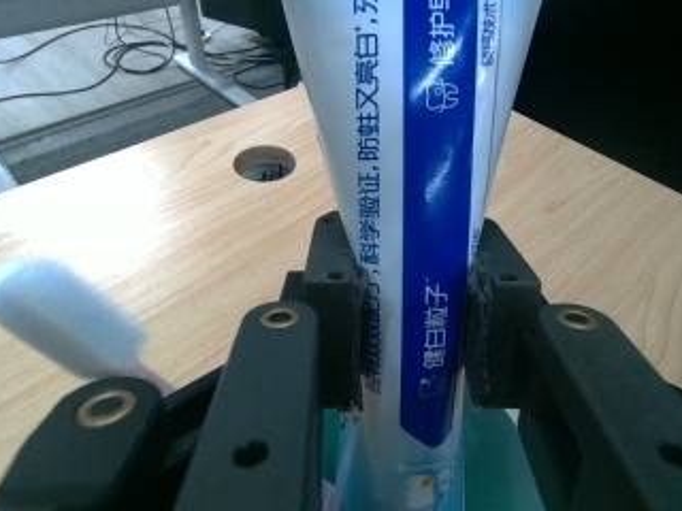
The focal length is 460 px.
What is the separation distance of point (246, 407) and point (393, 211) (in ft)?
0.133

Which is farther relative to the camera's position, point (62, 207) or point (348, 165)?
point (62, 207)

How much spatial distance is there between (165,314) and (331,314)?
0.712ft

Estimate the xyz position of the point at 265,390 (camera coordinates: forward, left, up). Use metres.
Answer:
(0.061, 0.010, -0.018)

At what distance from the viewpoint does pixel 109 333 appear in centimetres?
9.5

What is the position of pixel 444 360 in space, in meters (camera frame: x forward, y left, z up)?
(0.089, -0.020, -0.021)

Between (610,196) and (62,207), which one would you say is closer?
(62,207)

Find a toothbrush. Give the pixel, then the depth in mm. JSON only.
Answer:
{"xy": [65, 320], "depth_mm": 89}

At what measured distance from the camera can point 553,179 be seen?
38.1cm

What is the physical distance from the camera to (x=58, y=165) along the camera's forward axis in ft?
4.268

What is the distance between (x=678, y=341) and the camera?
273 millimetres

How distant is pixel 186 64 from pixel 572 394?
1853mm

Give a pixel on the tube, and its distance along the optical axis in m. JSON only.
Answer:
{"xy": [423, 213], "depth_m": 0.081}

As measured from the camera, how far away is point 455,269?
0.278 feet

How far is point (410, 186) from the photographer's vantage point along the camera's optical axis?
79mm

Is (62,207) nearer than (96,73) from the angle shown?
Yes

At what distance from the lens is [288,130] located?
16.06 inches

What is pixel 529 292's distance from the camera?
3.03 inches

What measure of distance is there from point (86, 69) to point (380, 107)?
191.3 cm
